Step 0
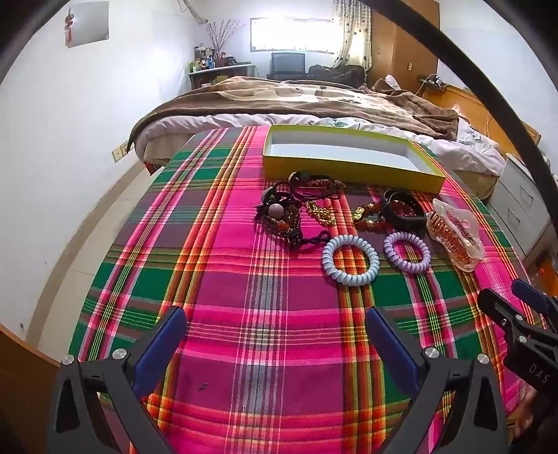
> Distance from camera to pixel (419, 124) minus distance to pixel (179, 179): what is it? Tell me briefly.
0.524 m farther.
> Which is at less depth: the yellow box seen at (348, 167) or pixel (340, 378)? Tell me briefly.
Pixel (340, 378) is in front.
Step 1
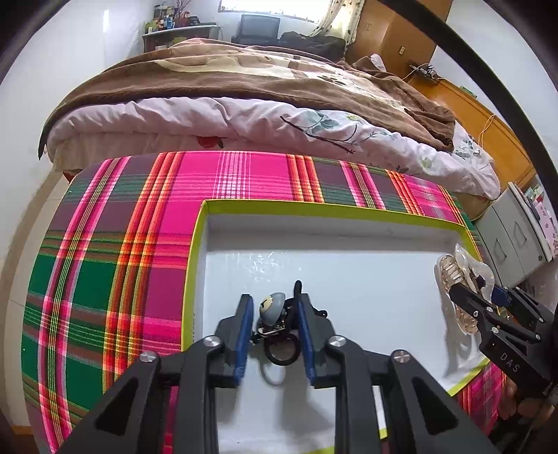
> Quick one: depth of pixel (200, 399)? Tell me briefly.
Estimated at 0.045 m.
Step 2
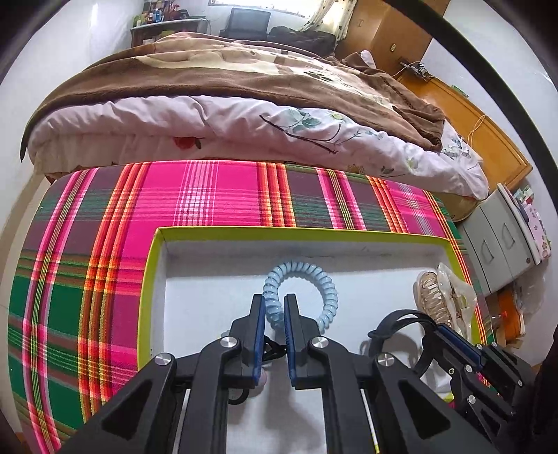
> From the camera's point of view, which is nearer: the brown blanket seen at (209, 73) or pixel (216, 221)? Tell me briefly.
Should be pixel (216, 221).
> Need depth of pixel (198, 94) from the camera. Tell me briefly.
Looks like 0.379 m.
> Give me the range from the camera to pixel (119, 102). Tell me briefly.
The depth is 0.298 m.
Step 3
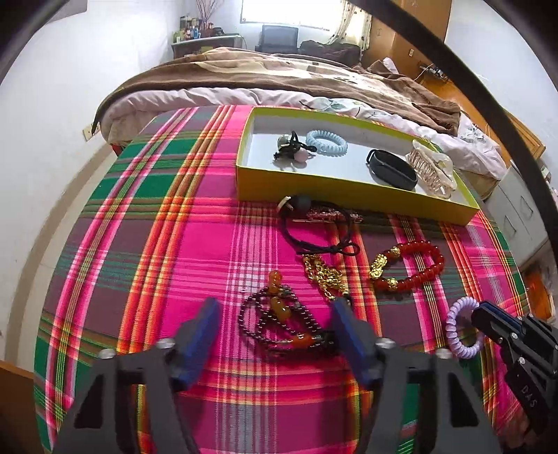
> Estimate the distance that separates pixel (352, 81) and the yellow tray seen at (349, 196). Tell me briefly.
Roughly 1.141 m.
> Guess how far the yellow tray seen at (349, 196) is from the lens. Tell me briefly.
Approximately 0.168 m.
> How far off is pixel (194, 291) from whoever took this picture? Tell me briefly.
0.128 m.
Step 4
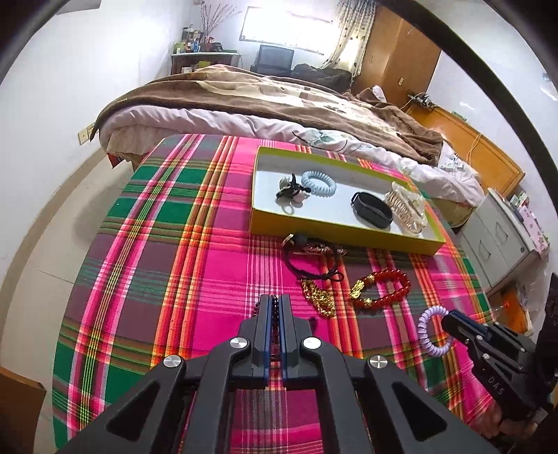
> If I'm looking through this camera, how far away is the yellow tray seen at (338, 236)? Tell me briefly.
About 0.226 m from the camera.
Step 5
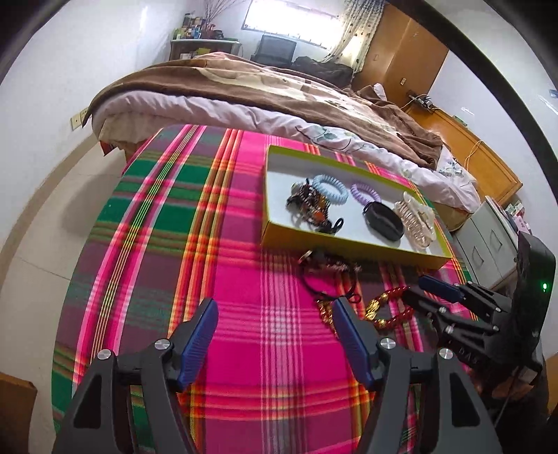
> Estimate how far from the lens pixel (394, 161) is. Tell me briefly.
I'd say 0.668 m.
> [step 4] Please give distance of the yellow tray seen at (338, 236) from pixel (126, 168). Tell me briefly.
Best guess: 1.374 m.
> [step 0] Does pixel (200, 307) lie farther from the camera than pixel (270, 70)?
Nope
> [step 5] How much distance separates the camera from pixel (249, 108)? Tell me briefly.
Its depth is about 0.556 m.
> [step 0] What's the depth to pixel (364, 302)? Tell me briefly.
Close to 0.155 m.
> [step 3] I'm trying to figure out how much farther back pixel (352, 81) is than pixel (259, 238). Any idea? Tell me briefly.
0.703 m, approximately.
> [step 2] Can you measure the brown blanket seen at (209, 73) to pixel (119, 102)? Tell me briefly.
It's about 0.277 m.
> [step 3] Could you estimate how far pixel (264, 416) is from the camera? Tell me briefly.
That's 0.089 m.
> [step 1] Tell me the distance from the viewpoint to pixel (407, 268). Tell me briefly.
About 0.170 m from the camera.
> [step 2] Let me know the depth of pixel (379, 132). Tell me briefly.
Approximately 0.487 m.
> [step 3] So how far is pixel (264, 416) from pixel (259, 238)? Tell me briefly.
0.119 m or so.
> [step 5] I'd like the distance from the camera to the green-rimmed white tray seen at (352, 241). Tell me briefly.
Roughly 0.193 m.
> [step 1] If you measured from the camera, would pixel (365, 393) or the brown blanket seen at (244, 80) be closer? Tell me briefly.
Pixel (365, 393) is nearer.
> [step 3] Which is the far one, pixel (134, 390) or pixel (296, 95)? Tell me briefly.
Pixel (296, 95) lies farther out.
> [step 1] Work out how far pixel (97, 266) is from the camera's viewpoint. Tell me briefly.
Looks like 0.120 m.
